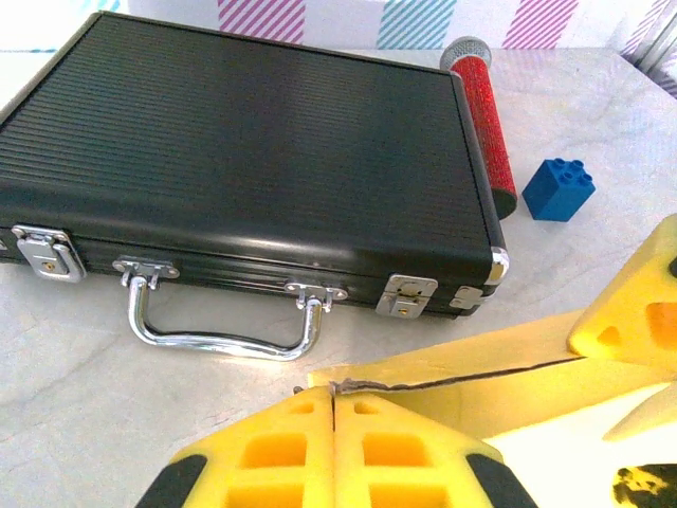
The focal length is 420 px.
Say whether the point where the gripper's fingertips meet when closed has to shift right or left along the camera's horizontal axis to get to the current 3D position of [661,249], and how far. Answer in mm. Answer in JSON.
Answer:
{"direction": "right", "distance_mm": 63}

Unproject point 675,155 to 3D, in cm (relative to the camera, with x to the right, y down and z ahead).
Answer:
(36.5, -10.7, 43.8)

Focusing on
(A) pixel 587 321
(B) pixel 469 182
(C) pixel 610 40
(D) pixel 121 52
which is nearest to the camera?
(A) pixel 587 321

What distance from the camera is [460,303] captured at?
240mm

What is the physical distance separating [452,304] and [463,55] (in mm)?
291

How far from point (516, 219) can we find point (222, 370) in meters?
0.26

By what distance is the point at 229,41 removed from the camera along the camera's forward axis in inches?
12.49

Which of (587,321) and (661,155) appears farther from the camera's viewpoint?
(661,155)

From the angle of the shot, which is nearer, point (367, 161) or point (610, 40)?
point (367, 161)

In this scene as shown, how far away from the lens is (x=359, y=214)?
0.734 ft

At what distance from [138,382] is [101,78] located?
0.630 ft

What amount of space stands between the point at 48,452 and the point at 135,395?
0.140ft

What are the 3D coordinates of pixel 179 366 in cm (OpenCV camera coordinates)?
(-8.4, 6.1, 22.6)

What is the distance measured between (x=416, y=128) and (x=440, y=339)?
0.461 feet

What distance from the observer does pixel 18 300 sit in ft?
0.77

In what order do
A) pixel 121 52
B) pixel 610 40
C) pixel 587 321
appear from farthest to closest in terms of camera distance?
pixel 610 40 > pixel 121 52 > pixel 587 321

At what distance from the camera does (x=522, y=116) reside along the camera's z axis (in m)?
0.44

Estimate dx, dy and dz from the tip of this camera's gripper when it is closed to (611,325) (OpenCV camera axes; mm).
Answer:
(64, -19, 2)

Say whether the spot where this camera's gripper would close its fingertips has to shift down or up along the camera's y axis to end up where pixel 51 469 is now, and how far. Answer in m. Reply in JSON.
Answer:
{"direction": "down", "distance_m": 0.063}

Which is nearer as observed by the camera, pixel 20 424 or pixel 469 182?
pixel 20 424

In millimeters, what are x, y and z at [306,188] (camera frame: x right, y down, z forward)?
(-15, -37, 230)

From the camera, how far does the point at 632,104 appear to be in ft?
1.62

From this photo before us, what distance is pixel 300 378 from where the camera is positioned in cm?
23.2

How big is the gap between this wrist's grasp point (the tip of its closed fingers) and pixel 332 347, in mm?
155

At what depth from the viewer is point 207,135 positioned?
0.25 m

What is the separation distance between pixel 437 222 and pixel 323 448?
181mm

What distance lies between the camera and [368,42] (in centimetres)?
47.8
